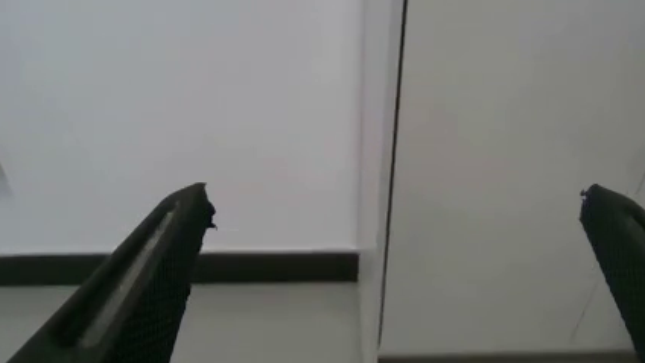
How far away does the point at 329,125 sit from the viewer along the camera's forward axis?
0.666 m

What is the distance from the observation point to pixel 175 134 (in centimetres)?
67.5

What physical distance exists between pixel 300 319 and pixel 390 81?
1.548 feet

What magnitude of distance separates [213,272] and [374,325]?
343mm

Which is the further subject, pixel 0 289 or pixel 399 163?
pixel 0 289

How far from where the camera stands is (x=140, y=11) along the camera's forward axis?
598mm

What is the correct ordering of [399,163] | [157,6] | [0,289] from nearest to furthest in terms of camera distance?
[399,163] → [157,6] → [0,289]

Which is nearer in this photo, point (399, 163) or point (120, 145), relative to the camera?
point (399, 163)

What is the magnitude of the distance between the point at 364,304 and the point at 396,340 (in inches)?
4.41

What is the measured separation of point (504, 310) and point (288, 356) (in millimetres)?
319

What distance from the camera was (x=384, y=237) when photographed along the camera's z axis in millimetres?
449

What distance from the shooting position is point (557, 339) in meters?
0.553

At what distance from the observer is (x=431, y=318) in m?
0.519

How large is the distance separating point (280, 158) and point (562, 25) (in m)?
0.419

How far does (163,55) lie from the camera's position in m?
0.623

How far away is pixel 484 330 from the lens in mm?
535

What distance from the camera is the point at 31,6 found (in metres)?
0.596

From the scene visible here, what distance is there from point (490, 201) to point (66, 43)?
0.514 meters

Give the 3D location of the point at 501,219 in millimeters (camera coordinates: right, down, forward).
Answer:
(163, 34, 443)

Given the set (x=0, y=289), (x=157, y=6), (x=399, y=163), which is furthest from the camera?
(x=0, y=289)

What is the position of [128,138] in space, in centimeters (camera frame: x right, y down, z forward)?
(-25.3, -5.5, 67.7)

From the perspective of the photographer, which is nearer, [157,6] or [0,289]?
[157,6]

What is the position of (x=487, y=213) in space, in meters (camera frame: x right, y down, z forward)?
(0.148, 0.028, 0.440)
